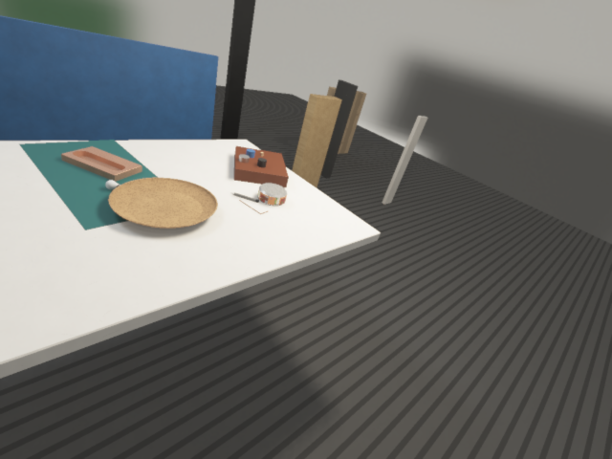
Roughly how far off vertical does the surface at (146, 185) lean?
59°
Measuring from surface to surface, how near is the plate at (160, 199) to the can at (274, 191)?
13.5 cm
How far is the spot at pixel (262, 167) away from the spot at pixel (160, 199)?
35.0 cm
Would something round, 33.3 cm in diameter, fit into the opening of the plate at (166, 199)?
no
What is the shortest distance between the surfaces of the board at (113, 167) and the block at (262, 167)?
25.7 cm
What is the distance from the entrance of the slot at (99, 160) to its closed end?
1.5 cm
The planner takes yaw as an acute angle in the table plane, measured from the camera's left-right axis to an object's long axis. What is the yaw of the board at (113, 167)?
18°
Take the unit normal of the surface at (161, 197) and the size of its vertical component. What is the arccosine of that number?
0°
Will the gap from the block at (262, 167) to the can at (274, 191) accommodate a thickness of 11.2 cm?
no
